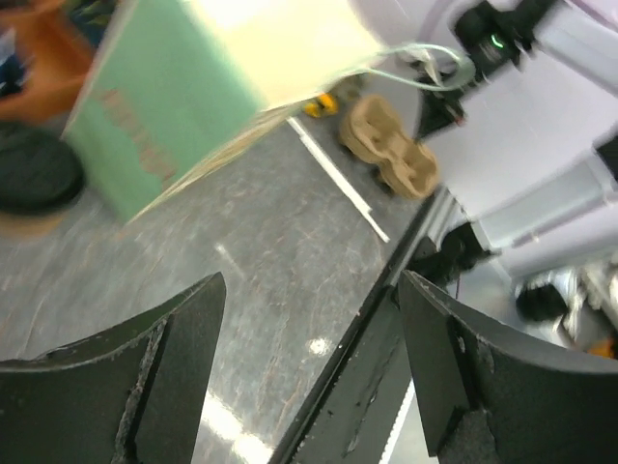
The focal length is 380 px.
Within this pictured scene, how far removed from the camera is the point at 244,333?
462 millimetres

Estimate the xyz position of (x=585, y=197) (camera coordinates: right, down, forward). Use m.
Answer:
(0.357, -0.047, 0.492)

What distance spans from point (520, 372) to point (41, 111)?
1.606 feet

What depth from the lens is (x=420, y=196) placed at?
0.711 m

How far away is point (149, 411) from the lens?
0.082 meters

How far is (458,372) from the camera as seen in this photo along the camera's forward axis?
0.088m

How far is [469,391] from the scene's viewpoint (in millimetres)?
82

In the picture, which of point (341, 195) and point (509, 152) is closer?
point (341, 195)

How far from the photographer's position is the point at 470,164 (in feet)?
2.854

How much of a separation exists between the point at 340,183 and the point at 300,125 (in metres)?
0.126

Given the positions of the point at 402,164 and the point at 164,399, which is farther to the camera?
the point at 402,164

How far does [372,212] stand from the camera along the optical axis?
0.707 meters

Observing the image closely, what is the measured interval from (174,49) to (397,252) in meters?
0.545

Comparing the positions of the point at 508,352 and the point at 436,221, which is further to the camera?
the point at 436,221

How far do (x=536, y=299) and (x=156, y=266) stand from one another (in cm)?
82.6

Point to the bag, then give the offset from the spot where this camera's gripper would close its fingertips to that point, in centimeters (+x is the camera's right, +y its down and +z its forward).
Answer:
(193, 97), offset (-8.4, -11.5, 11.7)

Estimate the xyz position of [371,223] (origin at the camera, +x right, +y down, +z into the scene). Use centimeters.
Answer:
(10.3, -1.7, 69.2)

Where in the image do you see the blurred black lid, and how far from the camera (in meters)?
(34, 169), 0.296 meters

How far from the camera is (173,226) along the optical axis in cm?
45.9
